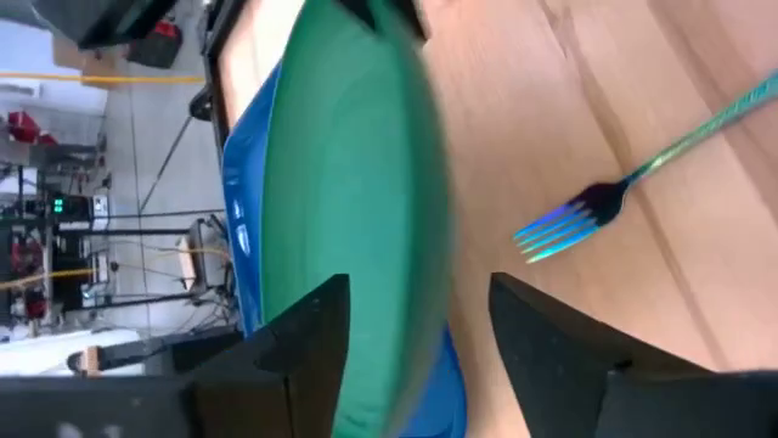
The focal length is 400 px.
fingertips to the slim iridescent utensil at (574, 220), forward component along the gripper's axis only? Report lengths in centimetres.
13.4 centimetres from the fingertips.
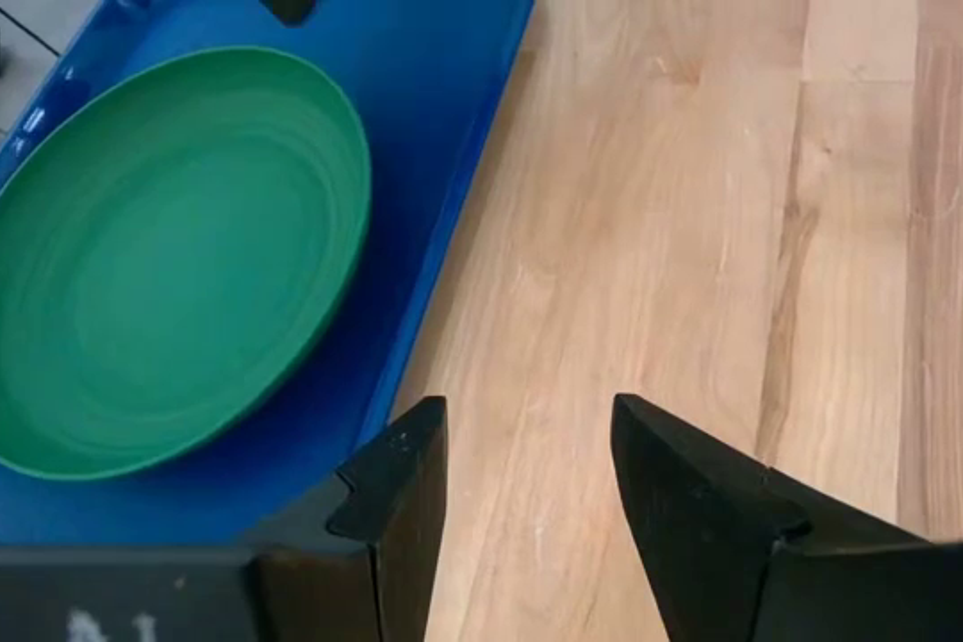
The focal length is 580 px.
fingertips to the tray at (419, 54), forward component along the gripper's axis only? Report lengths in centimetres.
30.2 centimetres from the fingertips.
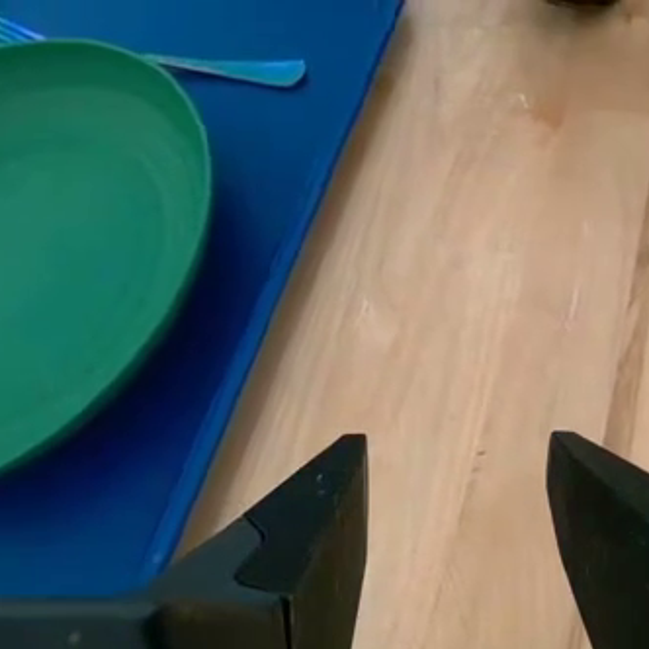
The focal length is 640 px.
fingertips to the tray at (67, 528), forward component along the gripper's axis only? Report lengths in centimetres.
12.7 centimetres from the fingertips.
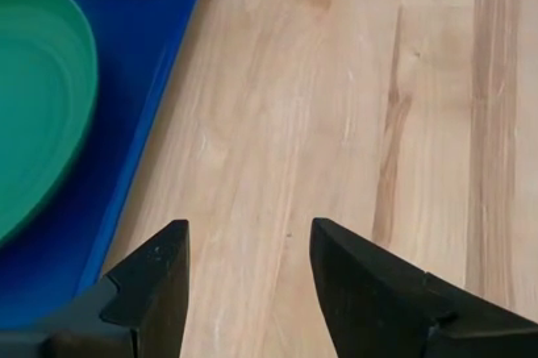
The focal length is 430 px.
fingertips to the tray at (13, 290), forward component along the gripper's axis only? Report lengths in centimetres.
13.1 centimetres from the fingertips.
